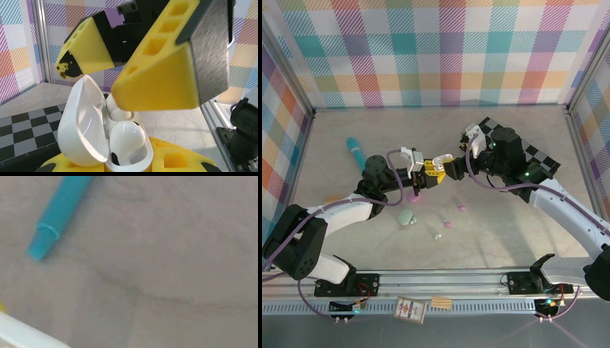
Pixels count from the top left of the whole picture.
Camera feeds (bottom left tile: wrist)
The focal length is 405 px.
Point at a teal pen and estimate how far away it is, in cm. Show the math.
Location: (72, 185)
Opposite edges: (60, 182), (83, 194)
Size in the image = √((83 − 60)² + (194 − 182)²) = 26 px
True size ≈ 3.4 cm
Distance from the camera = focal length × true size ÷ size in the image = 405 × 3.4 ÷ 26 = 53.0 cm
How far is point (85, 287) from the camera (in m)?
0.445
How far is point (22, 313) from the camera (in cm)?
43.9
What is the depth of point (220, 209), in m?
0.481
